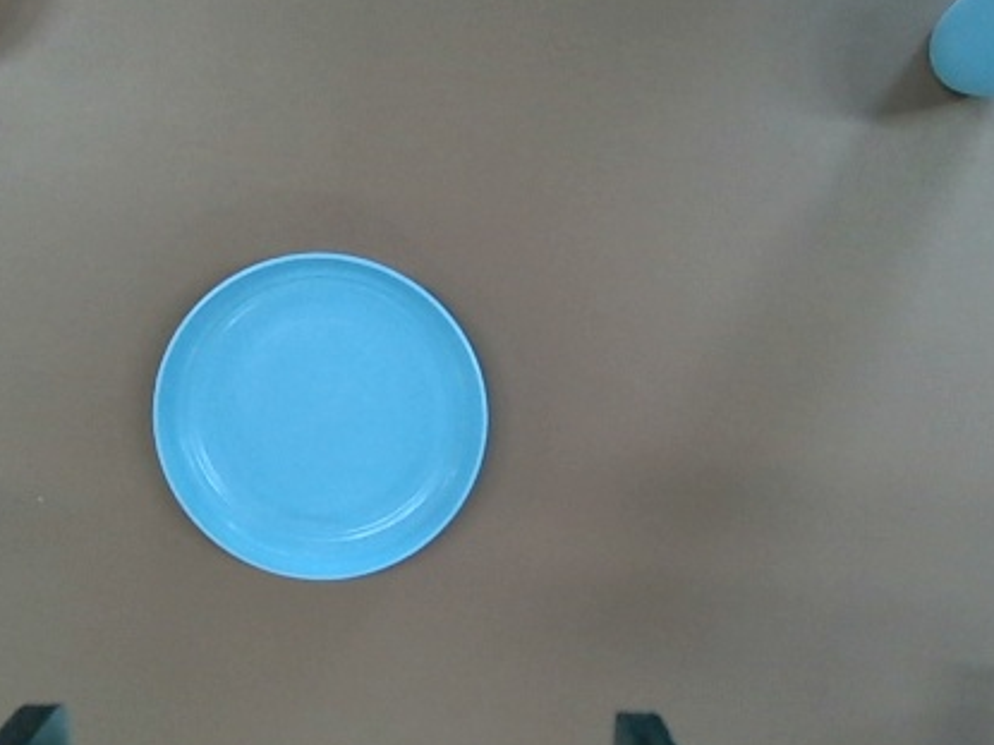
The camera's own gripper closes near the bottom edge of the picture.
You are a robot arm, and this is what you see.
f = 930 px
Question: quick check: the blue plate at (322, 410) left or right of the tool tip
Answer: My answer: left.

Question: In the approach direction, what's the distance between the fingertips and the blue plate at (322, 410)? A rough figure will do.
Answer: The blue plate at (322, 410): 41 centimeters.

